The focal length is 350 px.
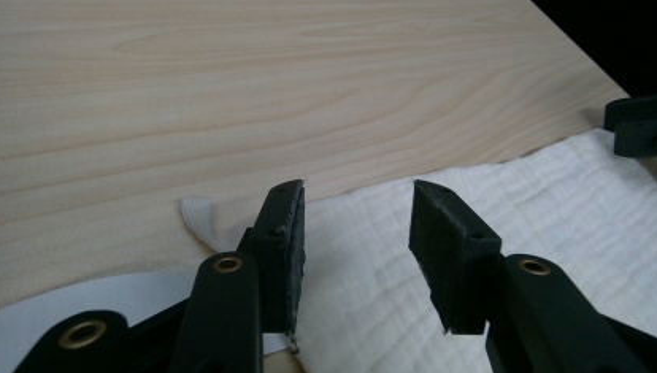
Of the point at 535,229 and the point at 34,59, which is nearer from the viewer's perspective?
the point at 34,59

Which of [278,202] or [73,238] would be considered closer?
[278,202]

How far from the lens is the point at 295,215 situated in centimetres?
8.7

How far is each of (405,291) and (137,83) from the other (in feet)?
0.479

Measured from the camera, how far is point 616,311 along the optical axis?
0.175 metres

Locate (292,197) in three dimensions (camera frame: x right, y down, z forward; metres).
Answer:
(-0.009, 0.003, 0.089)

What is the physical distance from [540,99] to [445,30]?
0.091 m

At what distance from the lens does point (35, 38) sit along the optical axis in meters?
0.146

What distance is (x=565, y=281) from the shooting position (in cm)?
6.3

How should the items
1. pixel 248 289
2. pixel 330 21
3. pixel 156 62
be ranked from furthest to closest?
1. pixel 330 21
2. pixel 156 62
3. pixel 248 289

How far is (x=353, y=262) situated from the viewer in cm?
14.0

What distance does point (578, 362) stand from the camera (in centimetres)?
4.6

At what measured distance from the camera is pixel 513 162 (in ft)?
0.692

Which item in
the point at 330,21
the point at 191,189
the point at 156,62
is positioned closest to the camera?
the point at 191,189

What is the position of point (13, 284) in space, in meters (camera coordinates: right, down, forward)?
(-0.092, 0.029, 0.100)

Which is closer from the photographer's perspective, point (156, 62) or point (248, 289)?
point (248, 289)

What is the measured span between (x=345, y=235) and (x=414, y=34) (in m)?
0.180

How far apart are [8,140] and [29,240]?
1.59 inches

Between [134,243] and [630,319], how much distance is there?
234 millimetres

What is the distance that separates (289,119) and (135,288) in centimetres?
9.8

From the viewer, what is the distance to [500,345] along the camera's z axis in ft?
0.222

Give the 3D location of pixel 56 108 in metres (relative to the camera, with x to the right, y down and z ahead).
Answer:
(-0.105, -0.030, 0.132)

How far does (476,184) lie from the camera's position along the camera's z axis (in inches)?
7.46
